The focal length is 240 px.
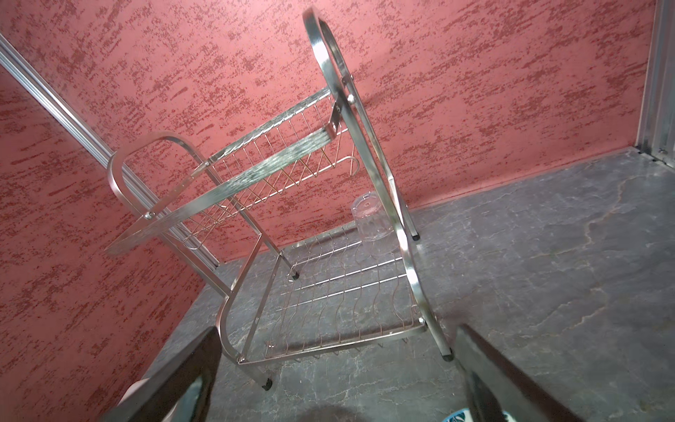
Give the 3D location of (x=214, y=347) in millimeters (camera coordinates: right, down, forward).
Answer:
(-46, 51, 91)

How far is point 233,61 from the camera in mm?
493

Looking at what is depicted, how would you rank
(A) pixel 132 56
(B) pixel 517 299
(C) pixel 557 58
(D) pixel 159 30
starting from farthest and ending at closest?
1. (A) pixel 132 56
2. (D) pixel 159 30
3. (C) pixel 557 58
4. (B) pixel 517 299

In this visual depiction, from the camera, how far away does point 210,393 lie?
88 millimetres

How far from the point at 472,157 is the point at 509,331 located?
33.4 centimetres

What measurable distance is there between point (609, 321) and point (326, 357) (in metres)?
0.378

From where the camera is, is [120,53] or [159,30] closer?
[159,30]

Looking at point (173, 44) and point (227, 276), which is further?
point (227, 276)

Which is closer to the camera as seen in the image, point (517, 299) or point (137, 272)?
point (517, 299)

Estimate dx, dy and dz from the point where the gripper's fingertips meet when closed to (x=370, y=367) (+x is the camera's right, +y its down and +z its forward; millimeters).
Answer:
(57, 183, 270)

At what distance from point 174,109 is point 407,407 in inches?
28.78

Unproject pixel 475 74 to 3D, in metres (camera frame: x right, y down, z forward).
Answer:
(0.260, -0.224, 0.435)

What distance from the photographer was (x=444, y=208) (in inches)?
21.41

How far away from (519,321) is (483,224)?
0.185 metres

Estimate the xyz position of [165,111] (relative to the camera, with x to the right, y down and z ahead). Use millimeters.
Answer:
(-423, -220, 596)

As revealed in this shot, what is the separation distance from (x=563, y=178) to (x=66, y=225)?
3.722 ft

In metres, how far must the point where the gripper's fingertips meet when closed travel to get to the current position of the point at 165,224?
0.223

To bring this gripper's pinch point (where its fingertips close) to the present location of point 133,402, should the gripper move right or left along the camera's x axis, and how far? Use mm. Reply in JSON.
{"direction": "left", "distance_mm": 50}

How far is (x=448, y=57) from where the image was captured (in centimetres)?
42.8

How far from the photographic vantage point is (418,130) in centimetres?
50.8

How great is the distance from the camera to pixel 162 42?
19.70 inches

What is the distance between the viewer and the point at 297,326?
491 millimetres

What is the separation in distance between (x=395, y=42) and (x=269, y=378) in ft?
2.016

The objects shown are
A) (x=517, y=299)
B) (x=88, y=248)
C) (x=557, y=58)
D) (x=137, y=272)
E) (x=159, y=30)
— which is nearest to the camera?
(x=517, y=299)

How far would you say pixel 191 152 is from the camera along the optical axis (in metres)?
0.442

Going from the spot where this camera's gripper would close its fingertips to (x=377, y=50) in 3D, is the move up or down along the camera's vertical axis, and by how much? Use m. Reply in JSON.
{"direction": "up", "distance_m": 0.319}

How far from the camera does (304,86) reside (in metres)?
0.495
